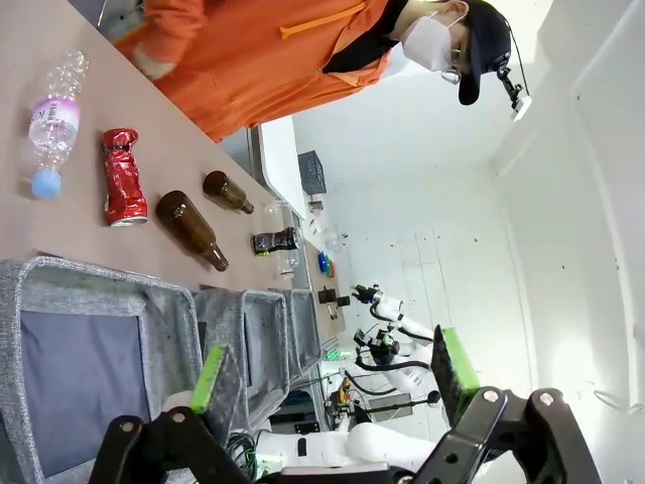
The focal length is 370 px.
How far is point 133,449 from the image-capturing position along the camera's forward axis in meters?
0.078

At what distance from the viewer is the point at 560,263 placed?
251.6 cm

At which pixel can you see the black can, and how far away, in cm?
(274, 242), 92.3 cm

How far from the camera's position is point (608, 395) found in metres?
1.893

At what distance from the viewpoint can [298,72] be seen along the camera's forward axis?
696 mm

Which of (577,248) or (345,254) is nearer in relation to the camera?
(577,248)

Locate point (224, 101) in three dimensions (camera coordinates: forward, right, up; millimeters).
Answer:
(706, -208, 305)

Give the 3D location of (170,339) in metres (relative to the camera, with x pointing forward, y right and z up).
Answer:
(0.456, -0.206, -0.124)

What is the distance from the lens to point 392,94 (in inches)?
96.14

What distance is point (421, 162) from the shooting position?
3522 mm

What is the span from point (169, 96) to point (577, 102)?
2299mm

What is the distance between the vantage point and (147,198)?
505 millimetres

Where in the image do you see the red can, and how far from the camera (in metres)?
[123, 176], 0.403 metres

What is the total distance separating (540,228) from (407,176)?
1530 mm

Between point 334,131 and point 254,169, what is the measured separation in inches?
70.35

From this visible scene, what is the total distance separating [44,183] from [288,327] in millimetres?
666

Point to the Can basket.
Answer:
[304,334]

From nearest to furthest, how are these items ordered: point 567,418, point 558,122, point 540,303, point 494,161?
point 567,418
point 558,122
point 540,303
point 494,161

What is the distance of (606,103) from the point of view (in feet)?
4.933

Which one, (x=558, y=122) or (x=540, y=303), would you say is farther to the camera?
(x=540, y=303)
